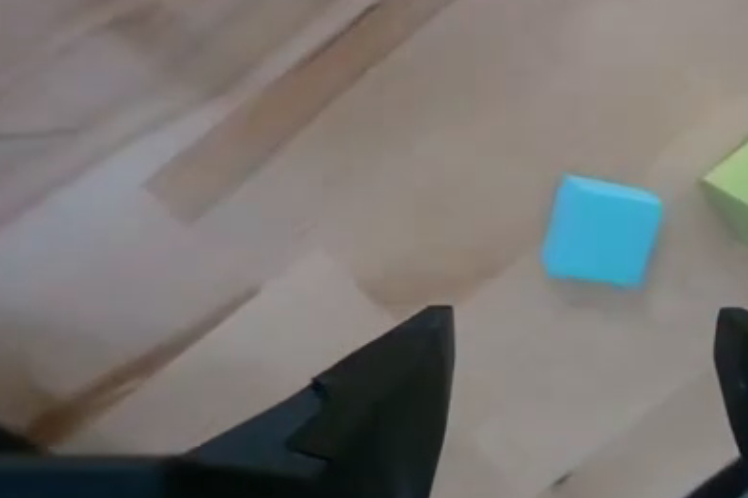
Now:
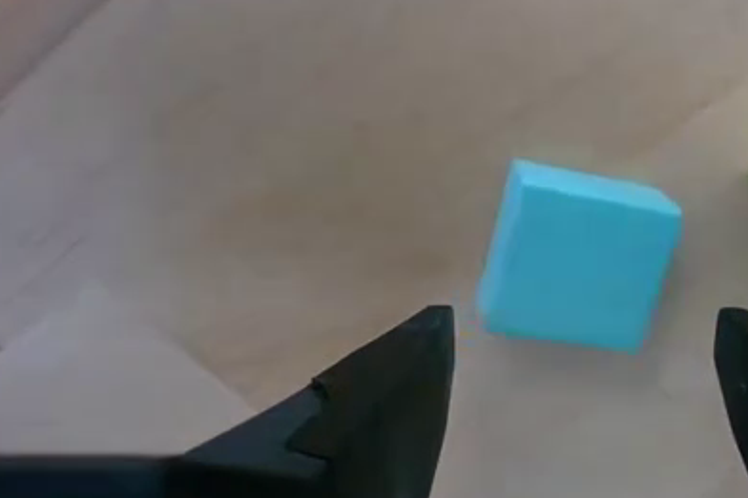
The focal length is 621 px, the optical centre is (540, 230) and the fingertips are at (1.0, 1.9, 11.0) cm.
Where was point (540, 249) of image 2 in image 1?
[586, 222]
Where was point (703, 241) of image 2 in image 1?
[675, 218]
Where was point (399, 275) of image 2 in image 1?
[500, 238]
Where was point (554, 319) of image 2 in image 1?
[593, 263]
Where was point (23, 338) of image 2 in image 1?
[275, 285]
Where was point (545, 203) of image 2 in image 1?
[583, 198]
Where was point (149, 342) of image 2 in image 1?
[346, 286]
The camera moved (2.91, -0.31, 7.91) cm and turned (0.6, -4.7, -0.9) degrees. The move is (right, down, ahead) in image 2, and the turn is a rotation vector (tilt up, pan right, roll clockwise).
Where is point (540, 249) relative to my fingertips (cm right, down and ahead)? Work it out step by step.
Same point in image 1: (586, 222)
Lens distortion: small
Corrected for the turn = (586, 222) rotated by (-0.6, 4.7, 0.9) degrees = (638, 230)
Shift in x = 638 - 540 = 98 px
Pixels from centre = 638 - 540 = 98 px
Depth = (focal length * move right - pixels from centre * move ahead) / shift = (621 * 2.91 - 98 * 7.91) / 98 = (1807.11 - 775.18) / 98 = 1031.93 / 98 = 10.5 cm
Right of the camera = (x - centre x) * depth / focal length = (540 - 540) * 10.5 / 621 = 0.0 cm
Down from the camera = (y - centre y) * depth / focal length = (249 - 230) * 10.5 / 621 = 0.3 cm
From the fingertips = (right, down, depth) - fingertips = (0.0, 0.3, 10.5) - (1.0, 1.9, 11.0) = (-1.0, -1.6, -0.5) cm
Would closing now pinch that exact spot? maybe
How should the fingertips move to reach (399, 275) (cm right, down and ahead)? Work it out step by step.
Same point in image 1: (500, 238)
Lens distortion: small
Corrected for the turn = (500, 238) rotated by (-0.6, 4.7, 0.9) degrees = (551, 244)
Shift in x = 551 - 399 = 152 px
Pixels from centre = 551 - 540 = 11 px
Depth = (focal length * move right - pixels from centre * move ahead) / shift = (621 * 2.91 - 11 * 7.91) / 152 = (1807.11 - 87.01) / 152 = 1720.1 / 152 = 11.3 cm
Right of the camera = (x - centre x) * depth / focal length = (399 - 540) * 11.3 / 621 = -2.6 cm
Down from the camera = (y - centre y) * depth / focal length = (275 - 230) * 11.3 / 621 = 0.8 cm
From the fingertips = (right, down, depth) - fingertips = (-2.6, 0.8, 11.3) - (1.0, 1.9, 11.0) = (-3.6, -1.1, 0.3) cm
Would closing now pinch that exact spot? maybe
